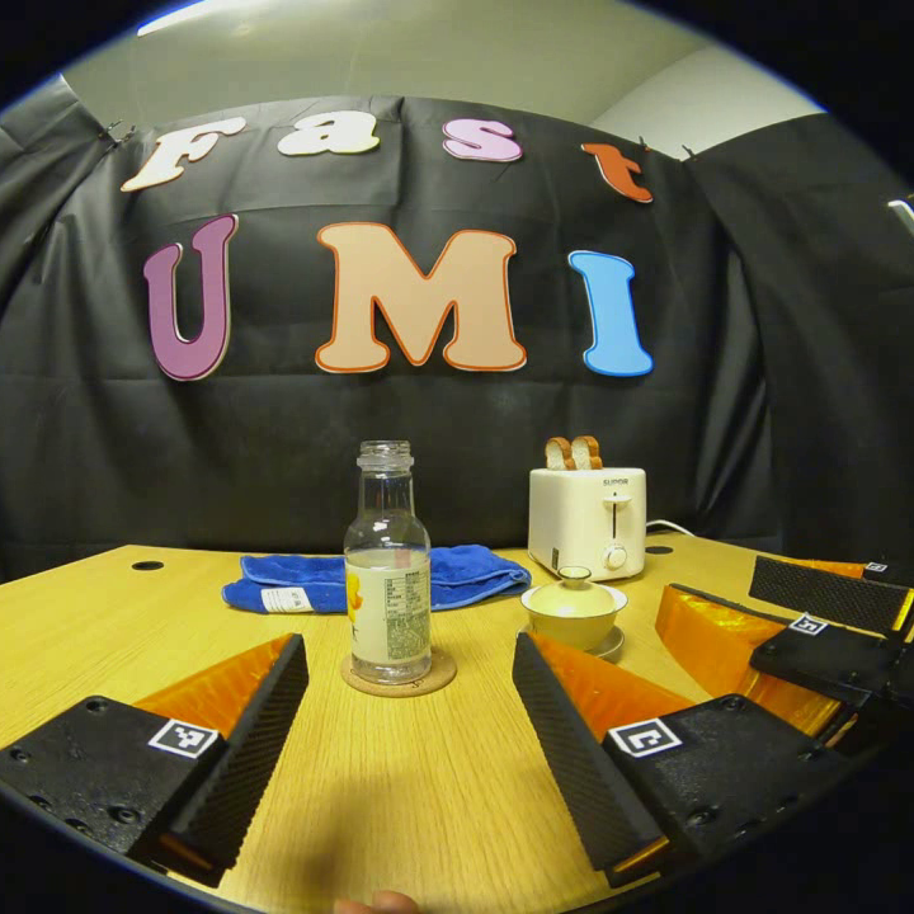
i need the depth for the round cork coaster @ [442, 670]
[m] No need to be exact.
0.28 m
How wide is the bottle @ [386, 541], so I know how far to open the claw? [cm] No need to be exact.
6 cm
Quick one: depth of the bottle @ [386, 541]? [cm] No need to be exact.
26 cm
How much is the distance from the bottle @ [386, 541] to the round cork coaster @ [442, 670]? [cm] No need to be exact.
14 cm
